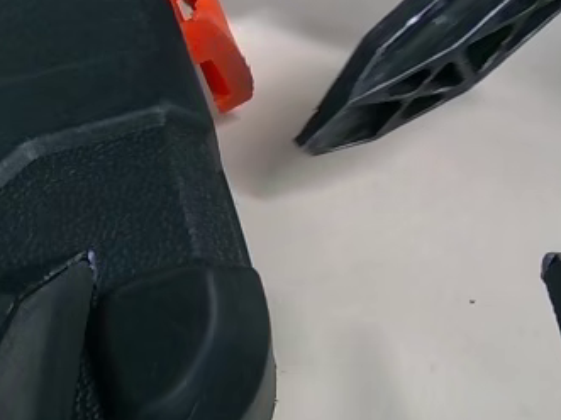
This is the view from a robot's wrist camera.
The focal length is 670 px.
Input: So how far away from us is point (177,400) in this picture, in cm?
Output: 9.3 centimetres
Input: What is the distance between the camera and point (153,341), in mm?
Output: 96 millimetres
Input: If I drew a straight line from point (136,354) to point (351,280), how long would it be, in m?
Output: 0.083 metres
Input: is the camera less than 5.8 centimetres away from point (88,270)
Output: no
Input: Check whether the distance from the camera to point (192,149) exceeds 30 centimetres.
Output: no
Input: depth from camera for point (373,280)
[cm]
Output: 16.9 centimetres
